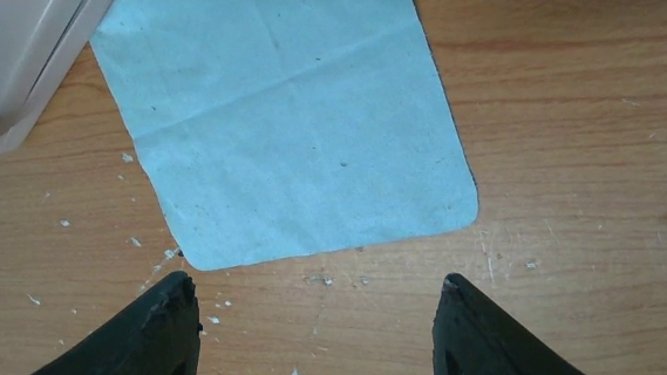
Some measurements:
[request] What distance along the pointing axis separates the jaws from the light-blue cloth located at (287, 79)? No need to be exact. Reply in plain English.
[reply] Around 98 mm to go.
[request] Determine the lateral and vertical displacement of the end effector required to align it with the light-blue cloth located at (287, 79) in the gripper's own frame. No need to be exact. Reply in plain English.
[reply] Move the gripper 11 mm left and 9 mm up.
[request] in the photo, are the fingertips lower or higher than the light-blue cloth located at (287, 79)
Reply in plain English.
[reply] In the photo, the fingertips appear lower than the light-blue cloth located at (287, 79).
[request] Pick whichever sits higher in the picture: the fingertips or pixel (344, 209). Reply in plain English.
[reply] Pixel (344, 209) is higher in the picture.
